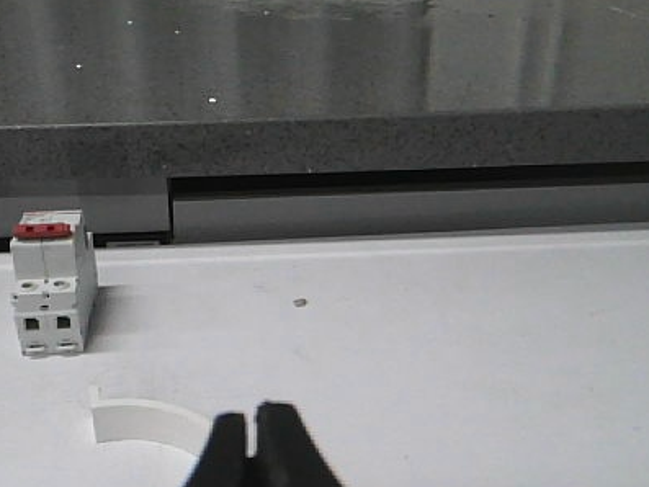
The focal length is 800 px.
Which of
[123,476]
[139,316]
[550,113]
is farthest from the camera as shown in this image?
[550,113]

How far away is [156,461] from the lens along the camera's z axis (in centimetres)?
37.8

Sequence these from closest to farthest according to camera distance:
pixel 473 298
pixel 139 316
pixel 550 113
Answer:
1. pixel 139 316
2. pixel 473 298
3. pixel 550 113

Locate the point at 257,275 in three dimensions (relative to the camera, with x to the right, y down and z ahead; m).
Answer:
(-0.045, 0.022, 0.544)

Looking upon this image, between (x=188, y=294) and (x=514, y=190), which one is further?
(x=514, y=190)

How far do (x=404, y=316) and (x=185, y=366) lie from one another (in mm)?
140

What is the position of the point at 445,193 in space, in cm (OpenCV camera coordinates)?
(8.8, -3.7, 60.3)

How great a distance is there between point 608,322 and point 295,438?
43.7 centimetres

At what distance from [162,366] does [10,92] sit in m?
0.272

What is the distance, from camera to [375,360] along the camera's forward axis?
18.09 inches

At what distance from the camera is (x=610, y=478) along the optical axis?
382 millimetres

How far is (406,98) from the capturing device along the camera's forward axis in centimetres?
58.5

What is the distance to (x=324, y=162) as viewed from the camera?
1.828 feet

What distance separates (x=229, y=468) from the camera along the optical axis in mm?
93

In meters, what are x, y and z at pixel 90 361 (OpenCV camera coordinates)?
(-0.133, 0.068, 0.448)

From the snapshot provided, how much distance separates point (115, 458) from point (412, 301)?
0.719ft

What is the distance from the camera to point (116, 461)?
377mm

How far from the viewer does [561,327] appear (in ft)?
1.631

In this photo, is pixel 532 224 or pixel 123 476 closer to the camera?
pixel 123 476

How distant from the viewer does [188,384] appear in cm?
43.3

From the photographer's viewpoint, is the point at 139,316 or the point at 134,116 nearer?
the point at 139,316

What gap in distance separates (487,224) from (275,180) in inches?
6.42

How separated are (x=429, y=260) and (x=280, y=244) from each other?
0.350 ft
